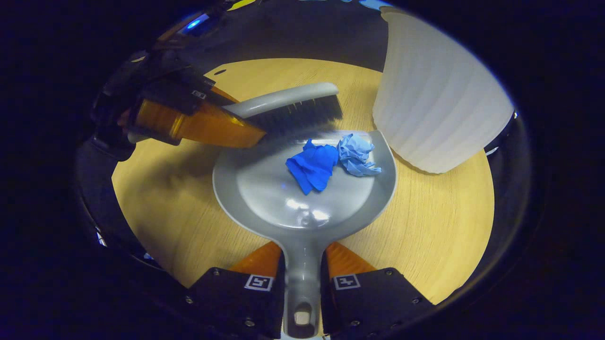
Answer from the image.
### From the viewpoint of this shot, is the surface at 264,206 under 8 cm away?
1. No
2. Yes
1. No

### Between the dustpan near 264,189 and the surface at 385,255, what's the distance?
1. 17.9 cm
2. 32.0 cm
1. 17.9 cm

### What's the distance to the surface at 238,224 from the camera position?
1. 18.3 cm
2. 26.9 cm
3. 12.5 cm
3. 12.5 cm

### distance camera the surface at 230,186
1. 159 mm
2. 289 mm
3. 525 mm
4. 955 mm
1. 159 mm

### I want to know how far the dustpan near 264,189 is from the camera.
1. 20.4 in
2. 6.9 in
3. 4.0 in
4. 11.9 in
2. 6.9 in

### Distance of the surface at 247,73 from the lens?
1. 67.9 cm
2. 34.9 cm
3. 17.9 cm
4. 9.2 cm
2. 34.9 cm

